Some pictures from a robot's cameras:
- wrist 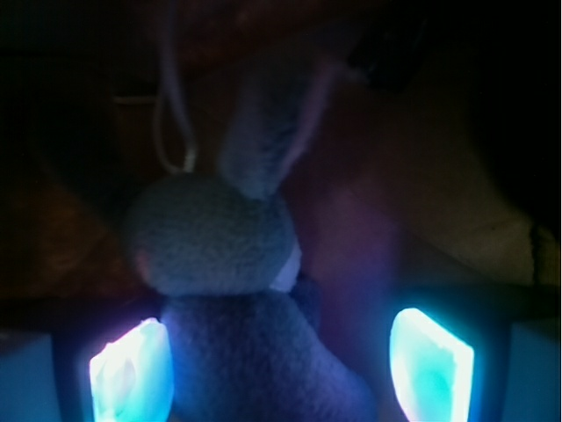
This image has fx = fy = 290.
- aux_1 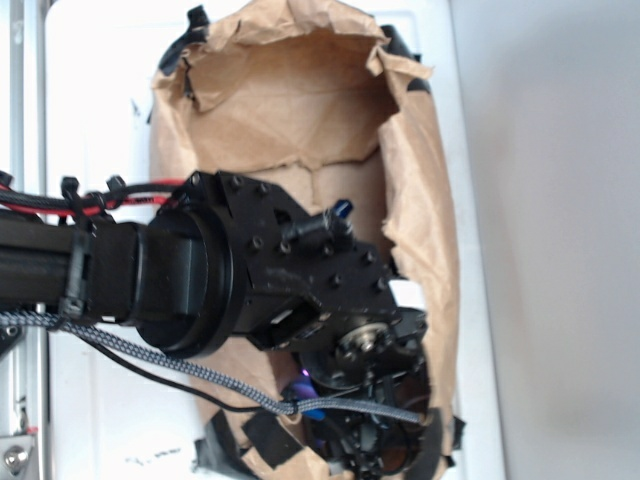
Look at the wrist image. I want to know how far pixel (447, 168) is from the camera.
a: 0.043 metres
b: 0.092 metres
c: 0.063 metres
c

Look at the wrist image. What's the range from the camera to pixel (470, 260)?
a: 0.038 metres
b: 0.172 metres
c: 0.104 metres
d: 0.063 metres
d

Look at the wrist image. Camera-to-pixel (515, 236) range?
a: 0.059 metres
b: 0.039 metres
a

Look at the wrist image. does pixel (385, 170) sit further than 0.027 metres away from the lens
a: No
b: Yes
b

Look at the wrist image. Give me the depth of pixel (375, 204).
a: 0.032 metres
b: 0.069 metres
b

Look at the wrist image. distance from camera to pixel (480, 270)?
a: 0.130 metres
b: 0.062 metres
b

